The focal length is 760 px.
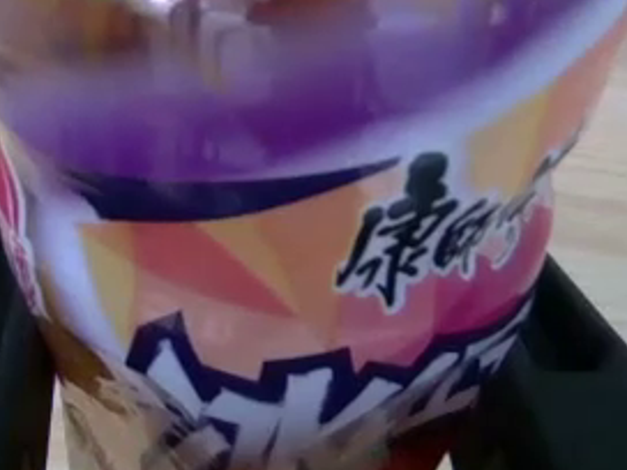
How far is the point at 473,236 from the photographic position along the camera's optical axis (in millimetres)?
73

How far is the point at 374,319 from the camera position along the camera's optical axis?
7.2 cm

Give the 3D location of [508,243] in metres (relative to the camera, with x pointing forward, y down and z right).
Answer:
(0.077, 0.001, 0.018)

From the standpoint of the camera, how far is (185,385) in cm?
7.4

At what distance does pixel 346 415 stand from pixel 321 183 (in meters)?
0.027

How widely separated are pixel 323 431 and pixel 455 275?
2.1cm

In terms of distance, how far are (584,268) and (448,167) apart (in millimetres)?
240

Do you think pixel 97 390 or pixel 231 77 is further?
pixel 97 390

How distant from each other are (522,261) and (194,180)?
0.036 m

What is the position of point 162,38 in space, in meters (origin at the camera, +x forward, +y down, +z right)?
(0.057, -0.015, -0.012)

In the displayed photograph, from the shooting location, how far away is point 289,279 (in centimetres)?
6.8

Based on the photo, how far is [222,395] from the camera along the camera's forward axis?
0.075 meters

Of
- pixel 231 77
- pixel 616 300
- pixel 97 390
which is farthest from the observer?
pixel 616 300

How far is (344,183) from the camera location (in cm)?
6.4

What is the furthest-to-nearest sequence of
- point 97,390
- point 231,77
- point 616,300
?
point 616,300, point 97,390, point 231,77

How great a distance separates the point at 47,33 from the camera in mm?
59

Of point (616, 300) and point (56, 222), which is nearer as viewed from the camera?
point (56, 222)

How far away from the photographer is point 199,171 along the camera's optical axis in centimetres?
6.2

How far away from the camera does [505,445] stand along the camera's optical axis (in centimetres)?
8.6

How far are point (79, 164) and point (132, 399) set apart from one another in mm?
27

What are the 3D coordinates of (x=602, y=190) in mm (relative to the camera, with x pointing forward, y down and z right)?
(328, -19, 113)

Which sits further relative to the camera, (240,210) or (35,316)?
(35,316)
